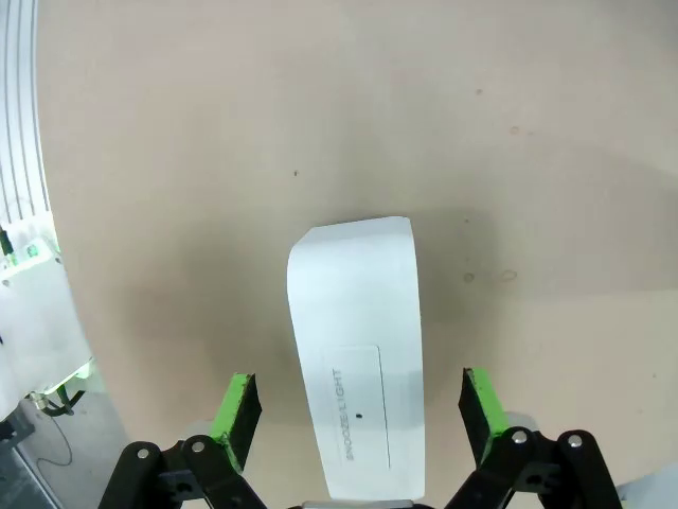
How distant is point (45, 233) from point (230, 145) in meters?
0.335

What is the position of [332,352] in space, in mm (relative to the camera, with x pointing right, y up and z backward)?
(-3, -33, -137)

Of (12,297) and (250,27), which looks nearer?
(250,27)

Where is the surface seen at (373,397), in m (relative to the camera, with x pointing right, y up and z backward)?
(0.013, -0.052, -0.140)

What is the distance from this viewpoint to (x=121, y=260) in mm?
211

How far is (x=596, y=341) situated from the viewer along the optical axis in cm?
19.7

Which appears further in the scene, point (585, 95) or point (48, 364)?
point (48, 364)

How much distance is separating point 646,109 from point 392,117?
15.5 cm

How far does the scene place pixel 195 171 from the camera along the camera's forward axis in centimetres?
19.2

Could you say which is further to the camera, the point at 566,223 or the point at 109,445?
the point at 109,445

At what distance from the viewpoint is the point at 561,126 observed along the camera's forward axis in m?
0.168

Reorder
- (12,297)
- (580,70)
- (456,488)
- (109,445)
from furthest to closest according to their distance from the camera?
(109,445), (12,297), (456,488), (580,70)

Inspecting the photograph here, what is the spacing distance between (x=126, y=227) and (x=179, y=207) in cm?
4.1

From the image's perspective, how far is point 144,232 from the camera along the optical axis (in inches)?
8.06

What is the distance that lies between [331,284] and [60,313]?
1.147ft

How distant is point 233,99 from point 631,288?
256 millimetres

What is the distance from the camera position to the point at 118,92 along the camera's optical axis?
0.183 metres

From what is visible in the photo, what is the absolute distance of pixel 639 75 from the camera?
151 millimetres

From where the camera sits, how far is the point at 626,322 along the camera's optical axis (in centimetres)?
19.1

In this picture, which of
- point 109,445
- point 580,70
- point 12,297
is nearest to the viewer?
point 580,70

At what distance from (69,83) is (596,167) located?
1.054ft

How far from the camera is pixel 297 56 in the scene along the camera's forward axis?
0.565 feet

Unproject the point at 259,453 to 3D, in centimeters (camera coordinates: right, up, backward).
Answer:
(-5.7, -13.5, -24.2)
